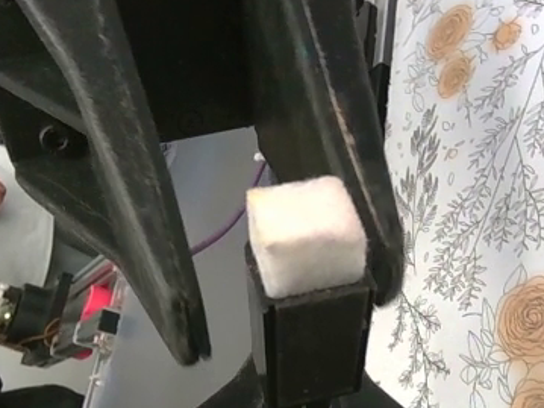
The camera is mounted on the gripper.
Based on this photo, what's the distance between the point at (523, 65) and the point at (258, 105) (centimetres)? 24.5 centimetres.
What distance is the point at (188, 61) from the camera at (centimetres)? 14.4 centimetres.
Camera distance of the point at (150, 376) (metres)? 0.628 metres.
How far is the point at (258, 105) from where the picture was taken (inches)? 5.0 inches.
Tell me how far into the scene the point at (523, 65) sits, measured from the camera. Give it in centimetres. 32.1 centimetres.
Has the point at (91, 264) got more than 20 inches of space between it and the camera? Yep.
